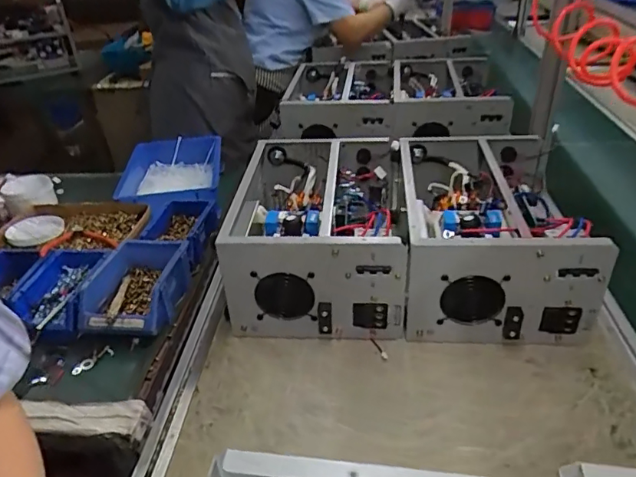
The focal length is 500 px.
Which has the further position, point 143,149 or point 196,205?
point 143,149

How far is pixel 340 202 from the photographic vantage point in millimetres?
830

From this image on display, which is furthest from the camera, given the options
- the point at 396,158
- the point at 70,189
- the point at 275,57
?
the point at 275,57

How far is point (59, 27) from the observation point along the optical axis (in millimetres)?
2171

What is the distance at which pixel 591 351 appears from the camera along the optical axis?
71.7 cm

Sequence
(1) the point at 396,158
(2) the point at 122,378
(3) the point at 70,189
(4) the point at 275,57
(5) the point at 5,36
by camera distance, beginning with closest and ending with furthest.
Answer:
1. (2) the point at 122,378
2. (1) the point at 396,158
3. (3) the point at 70,189
4. (4) the point at 275,57
5. (5) the point at 5,36

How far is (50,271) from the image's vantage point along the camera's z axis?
2.793ft

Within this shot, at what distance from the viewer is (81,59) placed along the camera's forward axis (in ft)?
7.023

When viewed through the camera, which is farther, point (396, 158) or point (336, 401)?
point (396, 158)

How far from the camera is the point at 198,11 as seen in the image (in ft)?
4.457

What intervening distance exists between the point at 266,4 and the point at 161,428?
4.264 feet

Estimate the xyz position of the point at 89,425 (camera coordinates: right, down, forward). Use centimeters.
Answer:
(-29.3, 24.0, 64.2)

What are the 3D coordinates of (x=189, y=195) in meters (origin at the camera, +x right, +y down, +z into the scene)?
(-0.258, -0.087, 1.003)

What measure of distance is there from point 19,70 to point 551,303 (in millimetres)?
2352

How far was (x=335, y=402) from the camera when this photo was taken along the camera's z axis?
2.209 ft

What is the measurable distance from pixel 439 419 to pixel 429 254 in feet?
0.697

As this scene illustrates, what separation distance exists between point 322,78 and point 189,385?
1.033 m

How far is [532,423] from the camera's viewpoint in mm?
621

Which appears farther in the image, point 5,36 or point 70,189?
point 5,36

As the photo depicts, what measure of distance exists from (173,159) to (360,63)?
64.7 cm

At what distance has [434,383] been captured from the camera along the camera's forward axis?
68.8cm

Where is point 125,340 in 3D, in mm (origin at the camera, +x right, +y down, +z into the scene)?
(-286, 151, 743)

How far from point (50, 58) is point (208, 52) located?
1233mm
